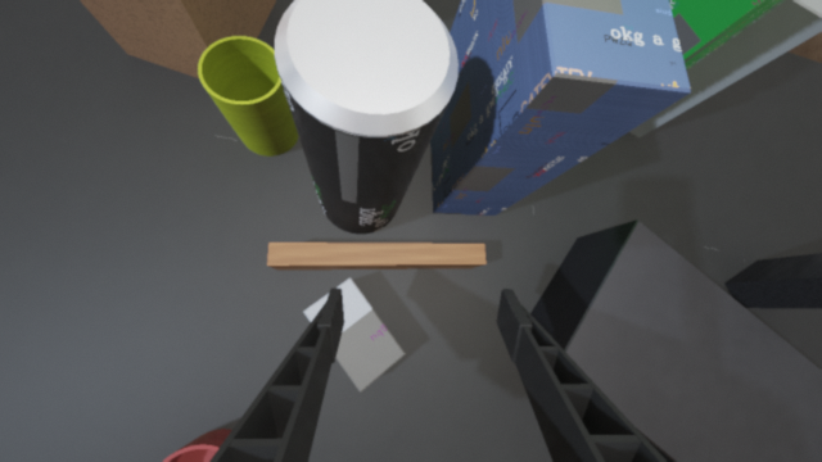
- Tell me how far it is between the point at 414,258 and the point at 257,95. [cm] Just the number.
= 14.7
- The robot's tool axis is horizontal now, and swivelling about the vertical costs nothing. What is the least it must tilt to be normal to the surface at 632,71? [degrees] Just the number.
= 90
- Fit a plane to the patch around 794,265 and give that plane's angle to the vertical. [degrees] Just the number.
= 0
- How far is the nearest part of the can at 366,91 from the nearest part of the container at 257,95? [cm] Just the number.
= 3.0
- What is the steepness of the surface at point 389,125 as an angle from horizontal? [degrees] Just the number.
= 45
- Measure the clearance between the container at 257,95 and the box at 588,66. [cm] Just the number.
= 9.2
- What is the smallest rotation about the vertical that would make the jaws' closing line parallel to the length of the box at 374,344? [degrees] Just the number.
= 52
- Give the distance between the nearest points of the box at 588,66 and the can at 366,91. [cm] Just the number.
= 2.4
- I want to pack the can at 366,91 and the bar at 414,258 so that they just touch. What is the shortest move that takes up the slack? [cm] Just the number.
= 1.0
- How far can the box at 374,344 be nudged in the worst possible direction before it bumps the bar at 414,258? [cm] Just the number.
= 0.7
